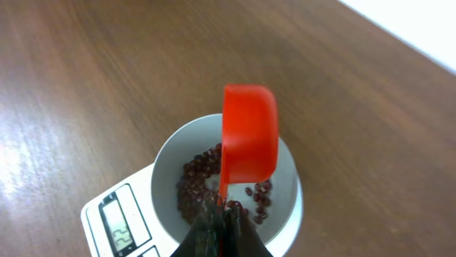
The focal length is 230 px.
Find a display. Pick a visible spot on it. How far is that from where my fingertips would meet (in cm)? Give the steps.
Where the fingertips would meet: pixel (225, 213), depth ≈ 9.5 cm
Display: pixel (121, 235), depth ≈ 23.4 cm
Ahead = object depth − fingertip depth = 23.4 − 9.5 = 13.9 cm
Right of the fingertips ≈ -10.7 cm
Down from the fingertips ≈ 7.5 cm
Straight-line distance = √(ahead² + right² + down²) = √(13.9² + (-10.7)² + 7.5²) = 19.1 cm
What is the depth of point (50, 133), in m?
0.320
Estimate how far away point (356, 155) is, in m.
0.282
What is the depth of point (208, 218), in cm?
7.5
